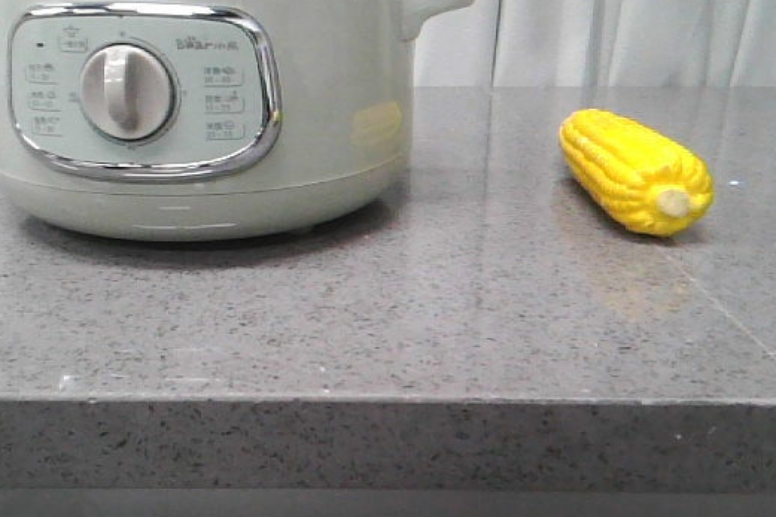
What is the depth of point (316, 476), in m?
0.26
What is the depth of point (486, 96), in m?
0.83
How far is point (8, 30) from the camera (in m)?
0.33
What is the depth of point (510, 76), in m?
0.83
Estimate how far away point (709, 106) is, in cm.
85.7
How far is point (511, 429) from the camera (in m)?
0.26
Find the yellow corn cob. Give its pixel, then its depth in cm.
(642, 179), 36.6 cm
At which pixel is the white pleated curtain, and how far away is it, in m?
(547, 9), 0.813 m
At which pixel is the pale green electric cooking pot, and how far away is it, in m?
(119, 103), 0.297 m
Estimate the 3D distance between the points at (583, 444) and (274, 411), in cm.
10.9
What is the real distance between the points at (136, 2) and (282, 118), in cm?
7.7
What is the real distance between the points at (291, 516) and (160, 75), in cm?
18.9
